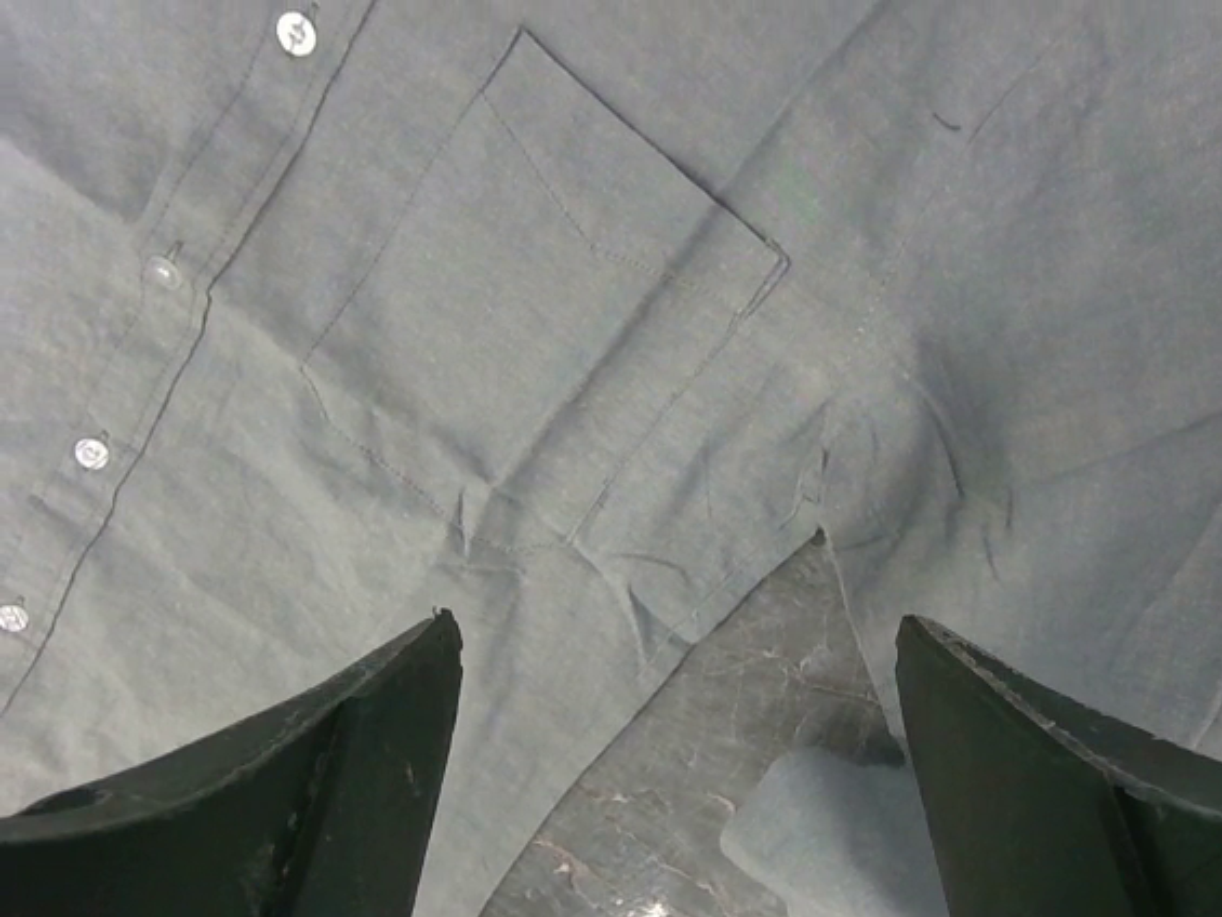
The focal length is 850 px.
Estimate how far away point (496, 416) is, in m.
0.293
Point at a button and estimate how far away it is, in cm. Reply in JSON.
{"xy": [299, 37], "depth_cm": 26.2}
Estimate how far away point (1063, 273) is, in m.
0.251
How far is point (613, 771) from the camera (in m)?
0.338
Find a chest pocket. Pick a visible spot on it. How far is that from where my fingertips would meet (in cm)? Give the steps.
Where the fingertips would meet: pixel (677, 639), depth: about 14.9 cm
Chest pocket: pixel (554, 286), depth: about 27.7 cm
Ahead = object depth - fingertip depth = 27.7 - 14.9 = 12.8 cm
Right of the fingertips: about -4.2 cm
Down from the fingertips: about -9.8 cm
Distance = sqrt(ahead^2 + right^2 + down^2) = sqrt(12.8^2 + (-4.2)^2 + (-9.8)^2) = 16.7 cm
